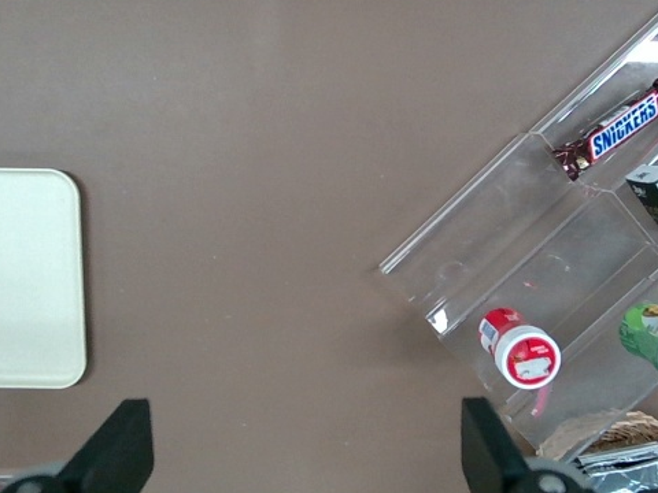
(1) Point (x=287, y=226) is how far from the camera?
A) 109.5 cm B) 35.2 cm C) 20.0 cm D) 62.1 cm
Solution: D
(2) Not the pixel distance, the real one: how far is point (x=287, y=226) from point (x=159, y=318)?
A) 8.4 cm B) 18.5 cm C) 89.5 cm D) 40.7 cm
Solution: B
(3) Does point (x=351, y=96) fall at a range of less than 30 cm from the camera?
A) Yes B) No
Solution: B
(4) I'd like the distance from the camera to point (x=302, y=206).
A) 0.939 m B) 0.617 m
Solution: B
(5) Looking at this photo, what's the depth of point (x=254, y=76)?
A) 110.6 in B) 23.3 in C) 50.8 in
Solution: B
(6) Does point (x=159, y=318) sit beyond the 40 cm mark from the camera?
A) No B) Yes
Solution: B
